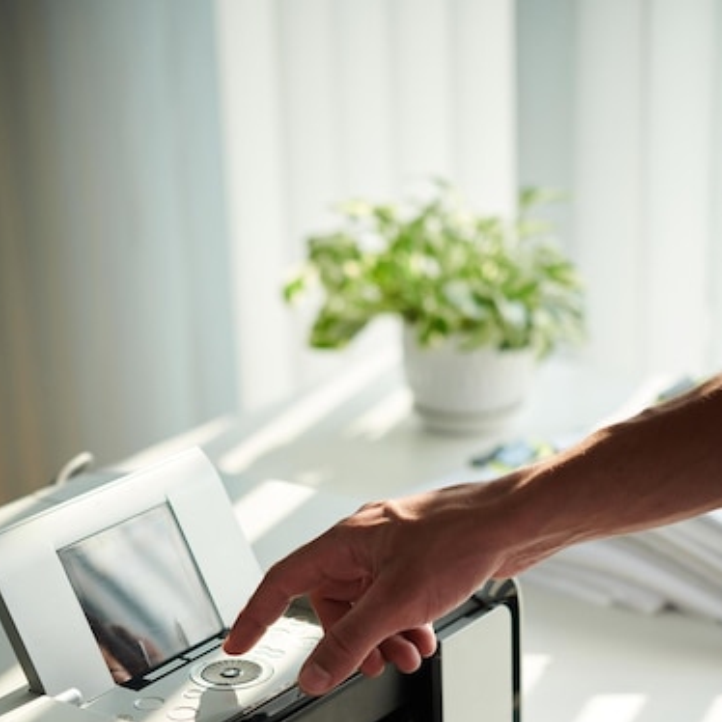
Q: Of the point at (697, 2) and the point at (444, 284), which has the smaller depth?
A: It looks like the point at (444, 284) is nearer.
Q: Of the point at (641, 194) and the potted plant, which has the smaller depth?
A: It looks like the potted plant is nearer.
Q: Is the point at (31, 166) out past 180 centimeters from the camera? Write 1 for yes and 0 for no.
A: 1
